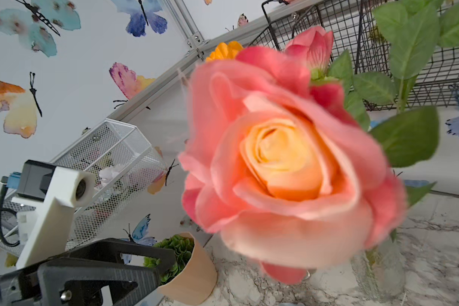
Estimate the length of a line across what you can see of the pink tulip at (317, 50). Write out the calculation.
Actual size ≈ 5.0 cm
Opposite edges: (300, 34), (329, 62)
Apparent size = √((329 - 300)² + (62 - 34)²) = 40 px
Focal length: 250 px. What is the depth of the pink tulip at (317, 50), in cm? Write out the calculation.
Distance from the camera = focal length × actual size / apparent size = 250 × 5.0 / 40 = 31.2 cm
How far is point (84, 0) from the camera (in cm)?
53.5
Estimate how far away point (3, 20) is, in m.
0.47
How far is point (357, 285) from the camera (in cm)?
47.0
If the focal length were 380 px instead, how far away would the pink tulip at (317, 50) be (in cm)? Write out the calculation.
Distance from the camera = focal length × actual size / apparent size = 380 × 5.0 / 40 = 47.5 cm
